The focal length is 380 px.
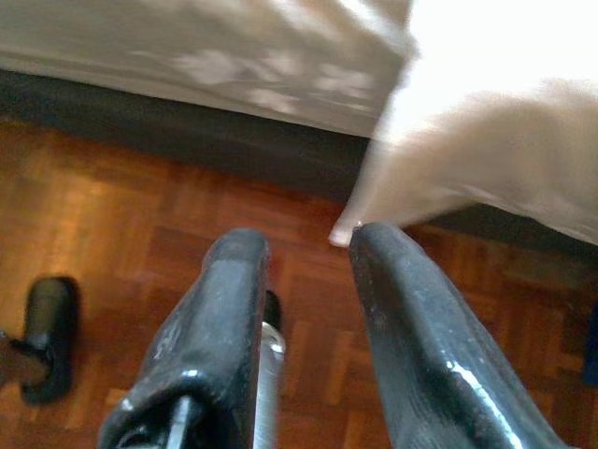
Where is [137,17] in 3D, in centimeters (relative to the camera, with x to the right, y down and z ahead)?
(-12.7, -16.2, 30.1)

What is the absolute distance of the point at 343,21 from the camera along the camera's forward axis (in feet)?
0.816

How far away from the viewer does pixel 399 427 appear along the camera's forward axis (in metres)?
0.067

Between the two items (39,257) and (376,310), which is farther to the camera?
(39,257)

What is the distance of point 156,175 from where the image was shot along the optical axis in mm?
658

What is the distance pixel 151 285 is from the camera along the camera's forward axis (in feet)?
2.135

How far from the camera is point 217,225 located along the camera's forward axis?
666 millimetres

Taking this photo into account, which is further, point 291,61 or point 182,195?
point 182,195

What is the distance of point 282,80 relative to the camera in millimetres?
330

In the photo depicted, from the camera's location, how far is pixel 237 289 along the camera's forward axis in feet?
0.220

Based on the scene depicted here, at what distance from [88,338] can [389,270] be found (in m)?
0.698

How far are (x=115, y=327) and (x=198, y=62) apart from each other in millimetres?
500

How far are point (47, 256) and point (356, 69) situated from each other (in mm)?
621

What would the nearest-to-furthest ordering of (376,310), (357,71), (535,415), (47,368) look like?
(535,415), (376,310), (357,71), (47,368)

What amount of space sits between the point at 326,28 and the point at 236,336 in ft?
0.825

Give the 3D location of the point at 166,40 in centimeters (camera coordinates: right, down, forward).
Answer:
(-11.0, -15.2, 31.8)

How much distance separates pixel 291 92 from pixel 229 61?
2.41 inches

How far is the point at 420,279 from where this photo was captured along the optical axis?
68 millimetres

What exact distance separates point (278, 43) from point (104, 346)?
0.587m

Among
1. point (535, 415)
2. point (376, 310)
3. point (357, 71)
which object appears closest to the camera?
point (535, 415)

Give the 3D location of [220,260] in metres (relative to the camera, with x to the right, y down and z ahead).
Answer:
(-0.015, 0.008, 0.074)

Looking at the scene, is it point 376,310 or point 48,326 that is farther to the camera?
point 48,326

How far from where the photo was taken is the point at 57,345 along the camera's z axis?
0.612 metres
